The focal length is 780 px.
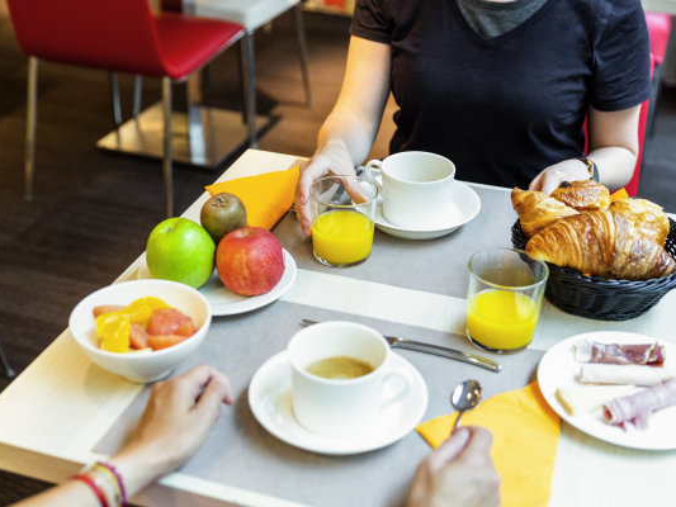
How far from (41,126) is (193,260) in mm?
2710

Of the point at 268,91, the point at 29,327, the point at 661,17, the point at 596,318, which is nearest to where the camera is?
the point at 596,318

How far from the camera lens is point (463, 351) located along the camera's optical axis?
1.02m

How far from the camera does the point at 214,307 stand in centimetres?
107

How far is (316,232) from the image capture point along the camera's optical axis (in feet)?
3.93

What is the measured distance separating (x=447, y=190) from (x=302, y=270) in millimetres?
269

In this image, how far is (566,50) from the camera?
147 centimetres

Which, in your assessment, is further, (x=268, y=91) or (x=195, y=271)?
(x=268, y=91)

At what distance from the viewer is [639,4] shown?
4.66 feet

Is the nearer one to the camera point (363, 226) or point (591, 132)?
point (363, 226)

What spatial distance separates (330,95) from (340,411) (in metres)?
3.10

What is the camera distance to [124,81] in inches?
156

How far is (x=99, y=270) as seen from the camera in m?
2.54

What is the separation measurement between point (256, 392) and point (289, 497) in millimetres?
151

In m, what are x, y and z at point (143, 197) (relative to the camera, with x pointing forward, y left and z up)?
(2.98, 0.74, 0.22)

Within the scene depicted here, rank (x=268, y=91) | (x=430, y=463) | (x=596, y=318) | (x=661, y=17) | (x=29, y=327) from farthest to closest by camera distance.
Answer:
(x=268, y=91) > (x=661, y=17) > (x=29, y=327) > (x=596, y=318) > (x=430, y=463)

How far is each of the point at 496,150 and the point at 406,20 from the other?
317mm

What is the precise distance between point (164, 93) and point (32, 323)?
35.6 inches

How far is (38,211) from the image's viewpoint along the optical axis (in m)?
2.87

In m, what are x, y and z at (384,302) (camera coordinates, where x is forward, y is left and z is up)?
(1.11, -0.07, -0.07)

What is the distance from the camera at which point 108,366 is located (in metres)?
0.92

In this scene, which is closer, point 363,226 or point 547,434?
point 547,434

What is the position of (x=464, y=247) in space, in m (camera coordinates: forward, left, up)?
(1.25, -0.20, 0.01)
